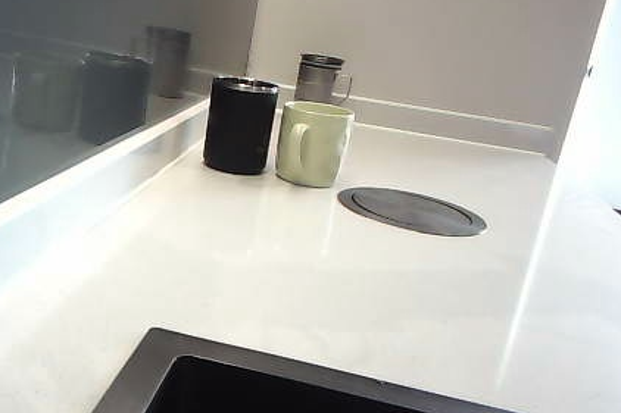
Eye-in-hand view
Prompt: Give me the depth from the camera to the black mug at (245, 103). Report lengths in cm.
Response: 79.9 cm

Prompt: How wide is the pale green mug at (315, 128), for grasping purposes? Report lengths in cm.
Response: 8.0 cm

